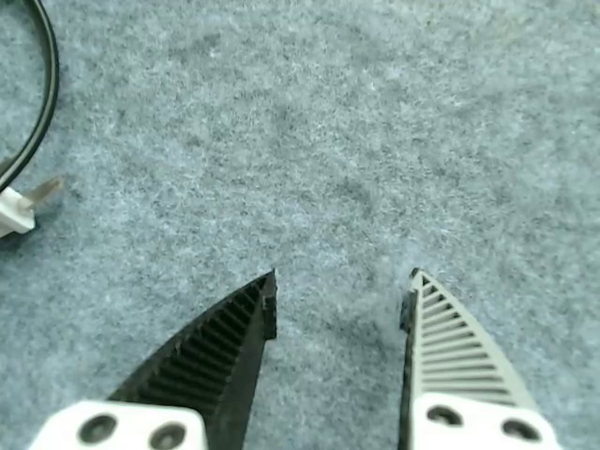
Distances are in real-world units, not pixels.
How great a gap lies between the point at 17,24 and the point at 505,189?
17.5cm

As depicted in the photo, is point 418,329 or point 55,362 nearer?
point 418,329

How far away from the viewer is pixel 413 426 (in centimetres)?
7.3

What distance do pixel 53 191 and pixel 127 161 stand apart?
0.023m

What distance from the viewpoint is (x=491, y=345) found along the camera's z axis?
0.317 feet

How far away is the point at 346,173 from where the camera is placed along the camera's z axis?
0.441 ft

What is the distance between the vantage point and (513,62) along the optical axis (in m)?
0.140

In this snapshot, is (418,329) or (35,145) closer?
(418,329)

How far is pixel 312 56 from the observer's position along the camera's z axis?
139mm

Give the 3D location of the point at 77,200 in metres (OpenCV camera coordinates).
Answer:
(-0.073, -0.009, 0.139)

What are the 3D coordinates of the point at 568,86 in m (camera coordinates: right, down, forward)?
(0.088, -0.046, 0.139)

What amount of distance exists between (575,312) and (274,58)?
12.6 cm

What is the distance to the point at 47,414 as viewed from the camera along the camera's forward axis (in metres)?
0.133

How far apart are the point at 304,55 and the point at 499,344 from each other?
0.365ft

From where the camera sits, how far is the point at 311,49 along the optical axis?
0.139 meters

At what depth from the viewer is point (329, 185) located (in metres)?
0.135

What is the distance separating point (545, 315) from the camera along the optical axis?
0.133m

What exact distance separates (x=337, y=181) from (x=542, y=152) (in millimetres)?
66

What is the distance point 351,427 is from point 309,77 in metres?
0.111

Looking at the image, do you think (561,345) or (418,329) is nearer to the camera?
(418,329)

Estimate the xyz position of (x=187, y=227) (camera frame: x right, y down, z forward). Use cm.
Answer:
(-3.7, 0.0, 13.8)
